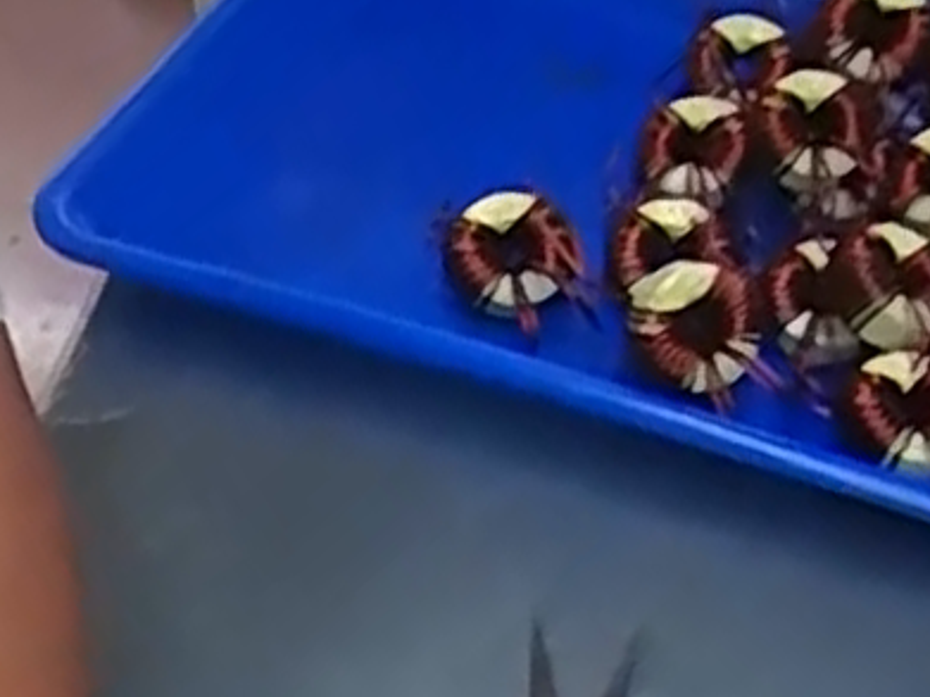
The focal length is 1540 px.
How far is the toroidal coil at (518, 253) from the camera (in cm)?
47.9
